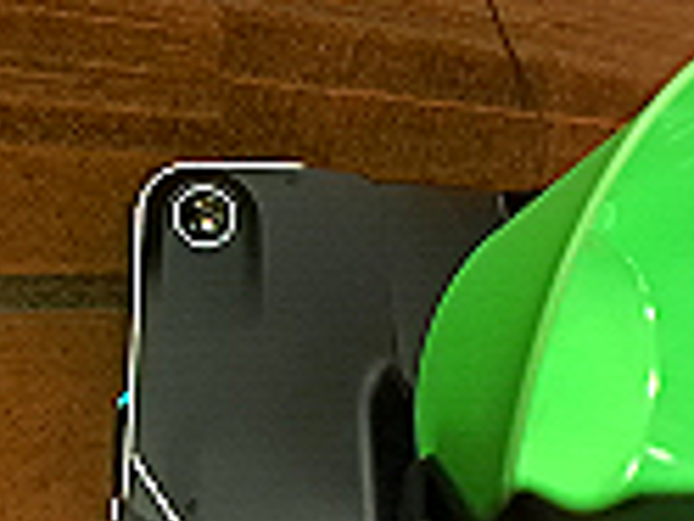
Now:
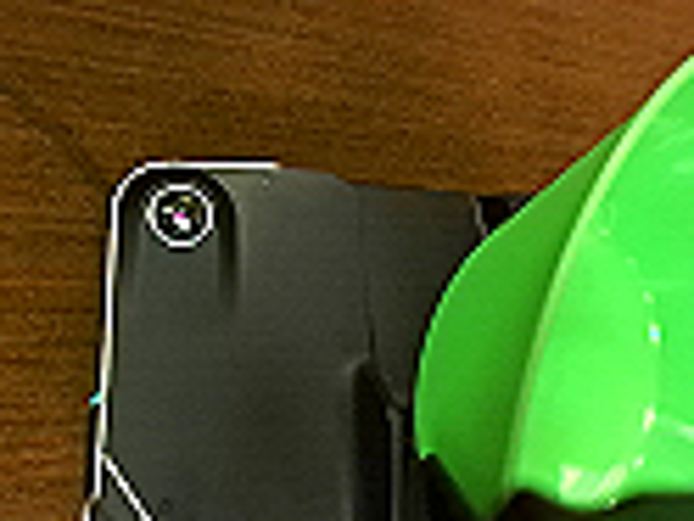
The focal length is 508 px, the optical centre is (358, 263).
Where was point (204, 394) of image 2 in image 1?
[229, 395]
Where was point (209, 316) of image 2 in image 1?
[233, 316]
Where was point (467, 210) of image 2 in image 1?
[490, 205]
